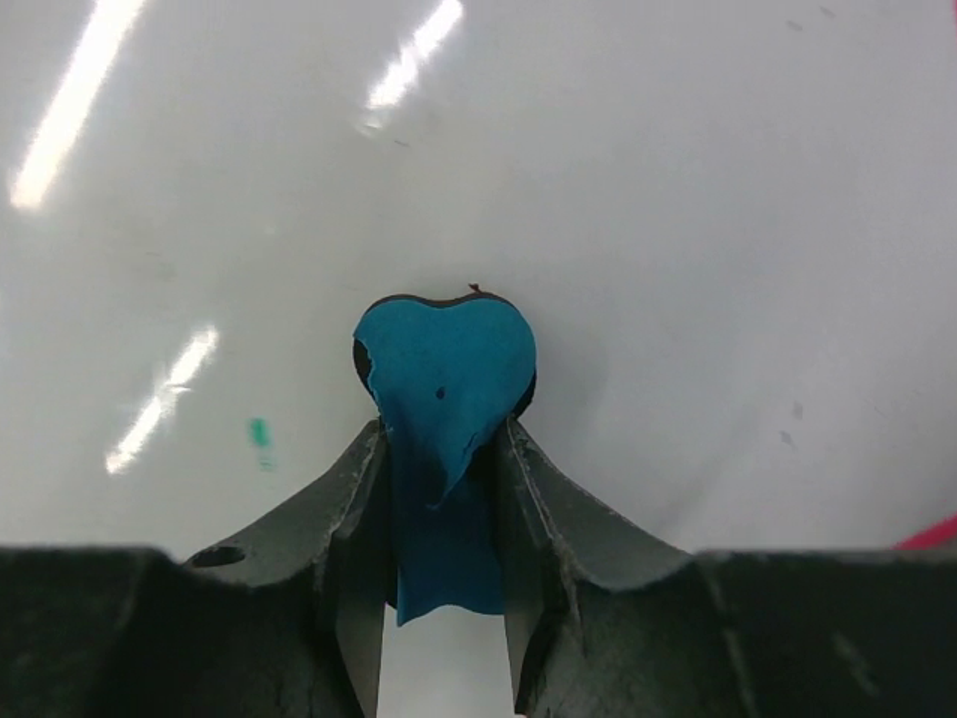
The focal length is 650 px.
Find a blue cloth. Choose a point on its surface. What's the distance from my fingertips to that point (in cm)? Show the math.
Where the fingertips would meet: at (444, 433), depth ≈ 15.0 cm
Blue cloth: at (452, 351), depth ≈ 13.1 cm
Forward = object depth − fingertip depth = 13.1 − 15.0 = -1.9 cm
Right of the fingertips ≈ 0.2 cm
Down from the fingertips ≈ -1.9 cm
Distance = √(forward² + right² + down²) = √((-1.9)² + 0.2² + (-1.9)²) = 2.7 cm
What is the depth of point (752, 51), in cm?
14.3
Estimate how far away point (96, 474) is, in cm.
15.0
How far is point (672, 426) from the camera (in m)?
0.170
